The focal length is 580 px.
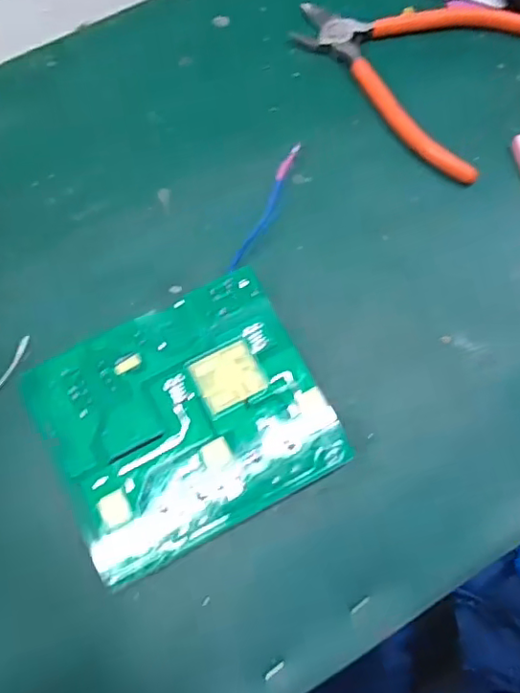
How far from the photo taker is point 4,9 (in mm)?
374

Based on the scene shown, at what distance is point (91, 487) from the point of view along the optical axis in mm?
277

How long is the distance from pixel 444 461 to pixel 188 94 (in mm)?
264

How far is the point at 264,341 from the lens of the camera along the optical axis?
299mm

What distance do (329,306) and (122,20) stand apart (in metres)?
0.228

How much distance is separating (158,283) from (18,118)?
13.2 centimetres

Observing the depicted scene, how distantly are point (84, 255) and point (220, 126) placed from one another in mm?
114

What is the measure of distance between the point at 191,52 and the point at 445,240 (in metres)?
0.197

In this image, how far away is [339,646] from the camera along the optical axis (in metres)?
0.283

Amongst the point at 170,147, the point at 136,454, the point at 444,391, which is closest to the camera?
the point at 136,454

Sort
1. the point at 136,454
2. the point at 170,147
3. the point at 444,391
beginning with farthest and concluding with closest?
the point at 170,147, the point at 444,391, the point at 136,454

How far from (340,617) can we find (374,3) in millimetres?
373

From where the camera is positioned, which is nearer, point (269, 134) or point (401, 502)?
point (401, 502)

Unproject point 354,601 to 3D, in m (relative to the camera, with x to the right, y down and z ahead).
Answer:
(0.048, 0.128, 0.289)

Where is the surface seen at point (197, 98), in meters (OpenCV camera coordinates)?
(-0.038, -0.153, 0.359)

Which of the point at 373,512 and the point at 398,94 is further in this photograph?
the point at 398,94

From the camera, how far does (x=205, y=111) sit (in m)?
0.357

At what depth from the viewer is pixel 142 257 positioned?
33.4 cm

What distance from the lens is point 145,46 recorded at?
1.196 ft

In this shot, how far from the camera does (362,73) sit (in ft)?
1.173

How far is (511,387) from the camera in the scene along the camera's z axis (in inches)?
12.52

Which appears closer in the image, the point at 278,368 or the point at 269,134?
the point at 278,368

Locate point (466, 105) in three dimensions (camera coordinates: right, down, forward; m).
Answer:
(0.131, -0.152, 0.367)
